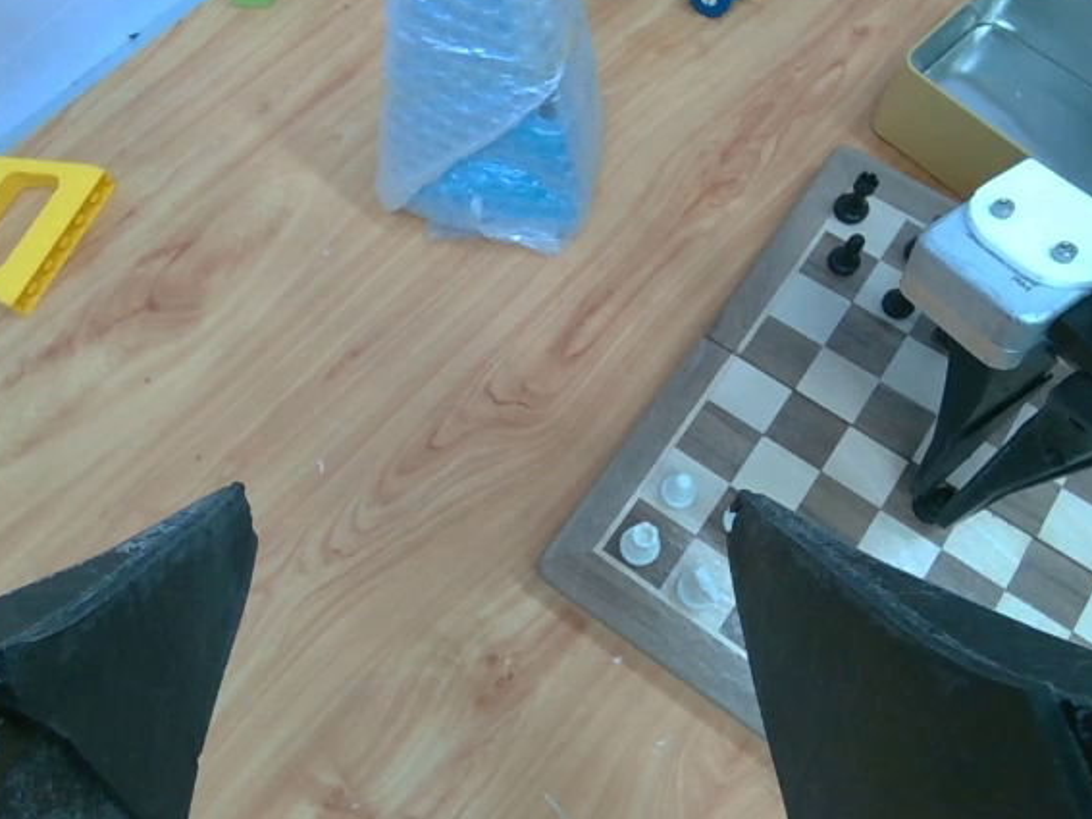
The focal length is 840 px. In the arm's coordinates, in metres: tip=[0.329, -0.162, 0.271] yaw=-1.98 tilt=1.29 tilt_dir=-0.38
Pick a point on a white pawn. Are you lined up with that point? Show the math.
White pawn: at (638, 542)
Spot straight below the gripper: (543, 664)
Error right in the picture ≈ 0.044 m
Error up in the picture ≈ 0.047 m
Picture right, in the arm's axes = (cos(yaw), sin(yaw)) = (cos(-1.98), sin(-1.98)) = (-0.398, -0.917)
Picture up, in the arm's axes = (-sin(yaw), cos(yaw)) = (0.917, -0.398)
Move = error right * picture right + error up * picture up = 0.044 * (-0.398, -0.917) + 0.047 * (0.917, -0.398) = (0.026, -0.059) m
Goal = tip + move = (0.329, -0.162) + (0.026, -0.059) = (0.355, -0.221) m
Length of the move = sqrt(0.026^2 + (-0.059)^2) = 0.064 m
Lined up (within 0.02 m)? 0.064 >= 0.02, so no
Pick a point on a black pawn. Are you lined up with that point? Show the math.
Black pawn: at (848, 253)
Spot straight below the gripper: (543, 664)
Error right in the picture ≈ 0.158 m
Error up in the picture ≈ 0.195 m
Picture right, in the arm's axes = (cos(yaw), sin(yaw)) = (cos(-1.98), sin(-1.98)) = (-0.398, -0.917)
Picture up, in the arm's axes = (-sin(yaw), cos(yaw)) = (0.917, -0.398)
Move = error right * picture right + error up * picture up = 0.158 * (-0.398, -0.917) + 0.195 * (0.917, -0.398) = (0.116, -0.222) m
Goal = tip + move = (0.329, -0.162) + (0.116, -0.222) = (0.445, -0.384) m
Length of the move = sqrt(0.116^2 + (-0.222)^2) = 0.250 m
Lined up (within 0.02 m)? 0.250 >= 0.02, so no
